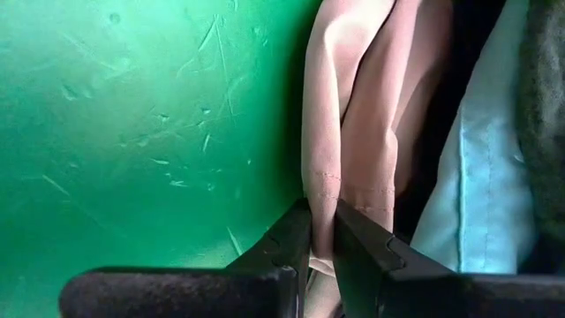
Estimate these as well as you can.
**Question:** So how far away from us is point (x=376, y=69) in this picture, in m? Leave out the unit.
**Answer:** 0.104

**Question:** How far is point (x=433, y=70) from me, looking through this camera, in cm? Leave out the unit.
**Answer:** 13.3

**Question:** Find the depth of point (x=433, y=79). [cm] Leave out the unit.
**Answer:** 13.4

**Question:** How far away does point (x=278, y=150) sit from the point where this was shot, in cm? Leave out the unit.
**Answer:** 10.6

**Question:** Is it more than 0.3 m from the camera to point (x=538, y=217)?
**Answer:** no

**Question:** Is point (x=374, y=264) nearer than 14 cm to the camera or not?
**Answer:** yes

